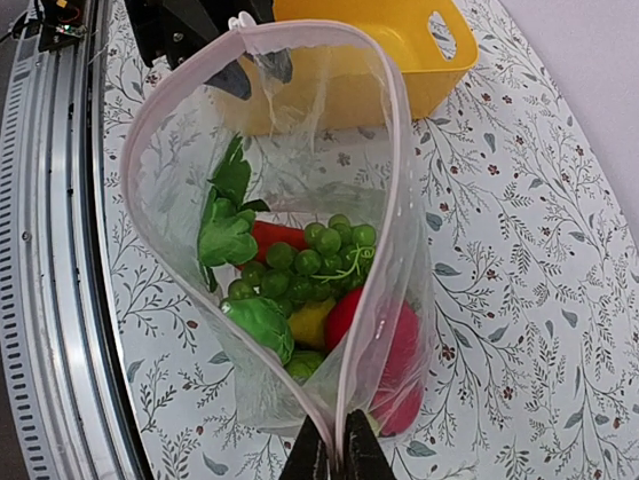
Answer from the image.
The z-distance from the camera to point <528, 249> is 0.437 m.
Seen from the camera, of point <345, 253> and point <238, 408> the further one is point <238, 408>.
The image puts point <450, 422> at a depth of 0.360 m.
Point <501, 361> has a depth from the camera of 0.387 m.
